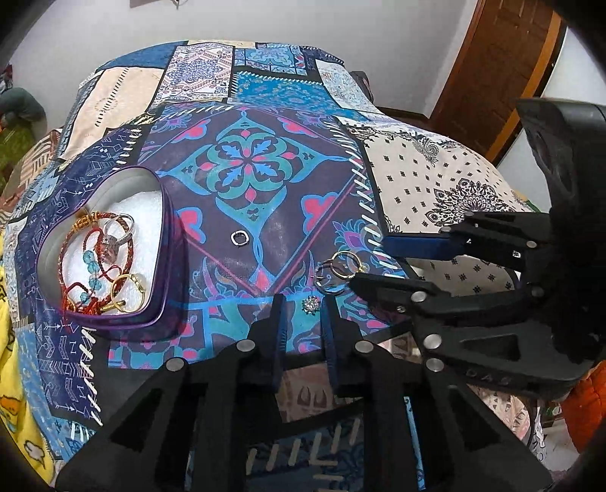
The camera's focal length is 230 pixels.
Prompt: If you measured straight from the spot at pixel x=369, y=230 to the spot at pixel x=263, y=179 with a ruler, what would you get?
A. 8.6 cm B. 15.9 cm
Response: A.

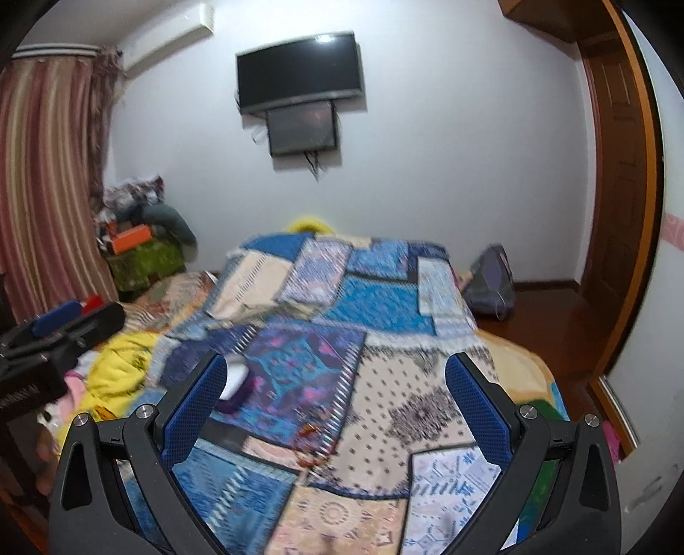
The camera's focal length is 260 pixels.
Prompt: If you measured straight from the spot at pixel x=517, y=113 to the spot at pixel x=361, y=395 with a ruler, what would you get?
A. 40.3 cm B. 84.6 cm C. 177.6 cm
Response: C.

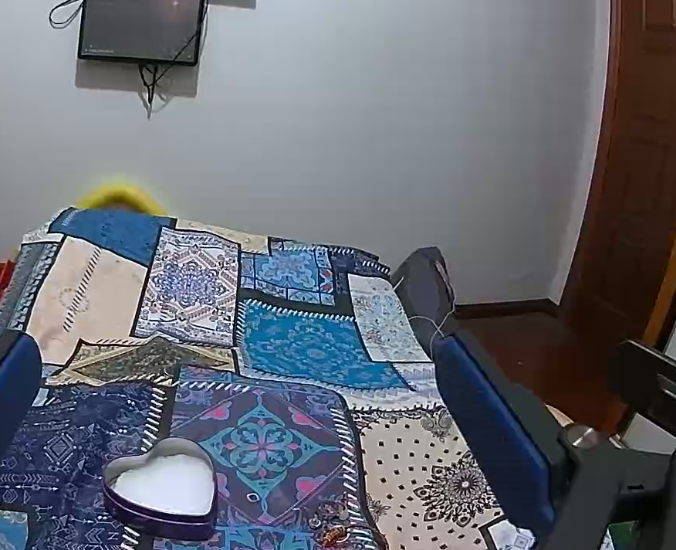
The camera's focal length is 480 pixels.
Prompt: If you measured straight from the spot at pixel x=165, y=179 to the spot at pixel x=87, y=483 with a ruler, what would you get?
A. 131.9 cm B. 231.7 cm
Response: A.

